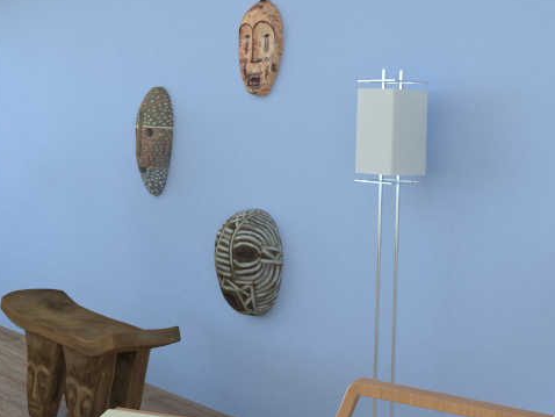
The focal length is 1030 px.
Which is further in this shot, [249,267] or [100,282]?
[100,282]

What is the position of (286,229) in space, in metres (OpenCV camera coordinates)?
(0.04, 0.09, 4.37)

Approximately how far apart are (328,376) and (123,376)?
84 cm

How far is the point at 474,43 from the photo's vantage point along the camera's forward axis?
3581 mm

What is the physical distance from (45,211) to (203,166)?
5.09ft

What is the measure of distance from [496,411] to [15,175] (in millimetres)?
4122

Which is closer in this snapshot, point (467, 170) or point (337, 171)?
point (467, 170)

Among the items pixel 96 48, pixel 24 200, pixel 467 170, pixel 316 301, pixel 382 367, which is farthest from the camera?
pixel 24 200

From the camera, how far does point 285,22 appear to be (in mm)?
4324

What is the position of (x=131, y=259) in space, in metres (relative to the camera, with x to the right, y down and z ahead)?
(-0.75, 0.26, 5.27)

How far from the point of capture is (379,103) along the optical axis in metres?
3.59

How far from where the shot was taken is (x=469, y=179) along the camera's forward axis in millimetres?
3625

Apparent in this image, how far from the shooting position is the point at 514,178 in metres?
3.48

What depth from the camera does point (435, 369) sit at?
3778 millimetres

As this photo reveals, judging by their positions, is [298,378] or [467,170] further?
[298,378]

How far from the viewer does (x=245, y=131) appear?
455 cm

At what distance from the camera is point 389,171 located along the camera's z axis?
3.57m

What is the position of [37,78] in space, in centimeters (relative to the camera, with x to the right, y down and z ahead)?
(-142, -77, 600)

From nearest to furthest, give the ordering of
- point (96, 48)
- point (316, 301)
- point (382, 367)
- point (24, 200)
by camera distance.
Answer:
1. point (382, 367)
2. point (316, 301)
3. point (96, 48)
4. point (24, 200)

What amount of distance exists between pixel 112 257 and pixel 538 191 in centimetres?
266

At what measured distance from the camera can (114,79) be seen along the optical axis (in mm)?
5358

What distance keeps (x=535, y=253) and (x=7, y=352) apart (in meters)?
3.34

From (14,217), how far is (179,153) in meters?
1.77
